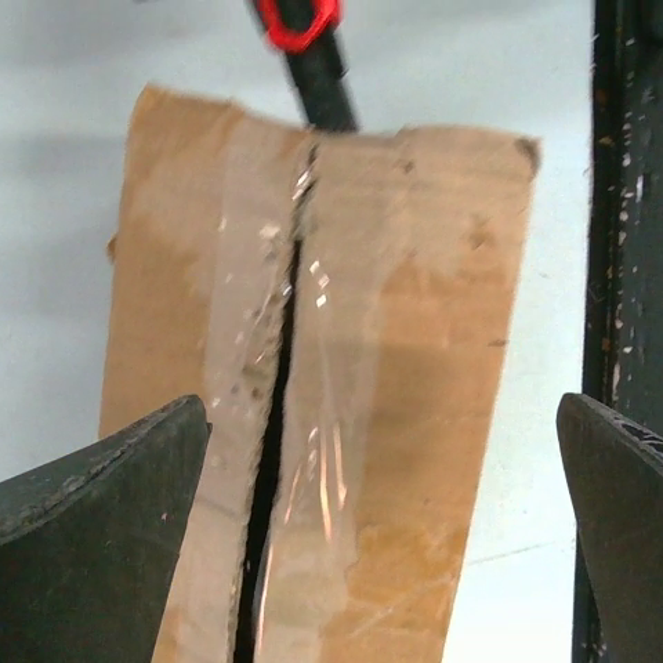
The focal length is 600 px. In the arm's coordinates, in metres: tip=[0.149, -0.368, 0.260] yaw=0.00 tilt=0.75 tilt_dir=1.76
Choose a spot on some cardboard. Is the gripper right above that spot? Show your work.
Cardboard: pixel (401, 206)
Spot straight below the gripper: (404, 371)
Error right in the image ≈ -0.001 m
Error up in the image ≈ 0.051 m
Image right, in the arm's axes = (cos(yaw), sin(yaw)) = (cos(0.00), sin(0.00)) = (1.000, 0.000)
Image up, in the arm's axes = (-sin(yaw), cos(yaw)) = (0.000, 1.000)
Move = error right · image right + error up · image up = -0.001 · (1.000, 0.000) + 0.051 · (0.000, 1.000) = (-0.001, 0.051) m
New position = tip + move = (0.149, -0.368) + (-0.001, 0.051) = (0.148, -0.317) m
Length of the move = √((-0.001)² + 0.051²) = 0.051 m
Lined up (within 0.02 m)? 0.051 ≥ 0.02, so no
